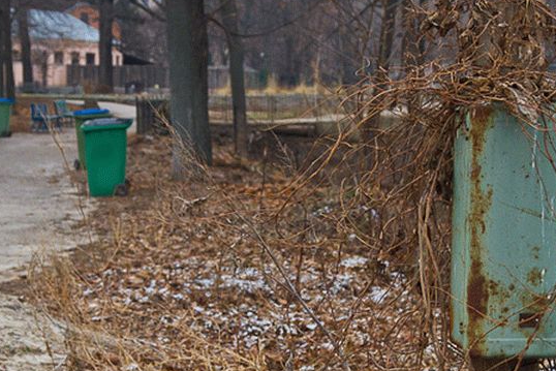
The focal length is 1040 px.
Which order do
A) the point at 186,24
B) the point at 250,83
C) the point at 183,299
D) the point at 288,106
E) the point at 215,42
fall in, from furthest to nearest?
the point at 215,42, the point at 250,83, the point at 288,106, the point at 186,24, the point at 183,299

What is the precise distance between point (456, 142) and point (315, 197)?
354cm

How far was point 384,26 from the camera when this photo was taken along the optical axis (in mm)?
9877

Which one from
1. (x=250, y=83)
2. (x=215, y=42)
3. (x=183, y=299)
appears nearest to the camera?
(x=183, y=299)

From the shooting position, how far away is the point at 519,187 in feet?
9.20

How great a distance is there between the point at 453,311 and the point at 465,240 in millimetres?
217

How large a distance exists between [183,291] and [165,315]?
75 cm

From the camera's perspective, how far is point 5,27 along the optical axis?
121 feet

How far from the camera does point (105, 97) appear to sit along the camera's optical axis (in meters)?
40.2

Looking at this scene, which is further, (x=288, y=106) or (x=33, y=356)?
(x=288, y=106)

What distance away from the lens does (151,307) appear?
7866mm

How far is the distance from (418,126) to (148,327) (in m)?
4.45

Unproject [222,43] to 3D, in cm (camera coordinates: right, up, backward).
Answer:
(-307, 784, -5822)

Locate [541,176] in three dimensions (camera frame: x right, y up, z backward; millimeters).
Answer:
(701, 24, -2800)

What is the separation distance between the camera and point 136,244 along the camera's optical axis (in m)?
10.3

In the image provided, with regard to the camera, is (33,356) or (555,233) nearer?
(555,233)

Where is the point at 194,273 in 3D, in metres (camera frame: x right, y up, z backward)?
(-0.72, -0.75, -8.92)

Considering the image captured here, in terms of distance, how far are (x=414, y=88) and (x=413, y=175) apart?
12.8 inches

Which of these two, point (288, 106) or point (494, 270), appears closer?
point (494, 270)

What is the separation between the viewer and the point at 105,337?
6.40m

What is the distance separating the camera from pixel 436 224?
305 centimetres

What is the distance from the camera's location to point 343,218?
322 centimetres

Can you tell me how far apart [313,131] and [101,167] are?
12.0 feet
